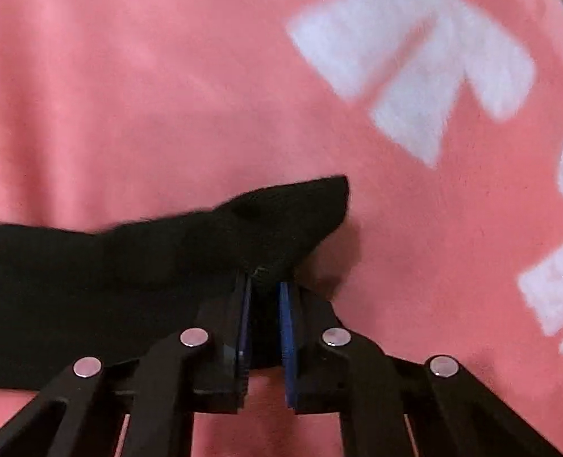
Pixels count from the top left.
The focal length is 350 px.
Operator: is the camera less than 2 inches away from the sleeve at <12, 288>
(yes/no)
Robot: No
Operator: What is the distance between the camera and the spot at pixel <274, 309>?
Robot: 4.6 inches
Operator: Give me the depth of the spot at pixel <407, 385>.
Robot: 2.7 inches
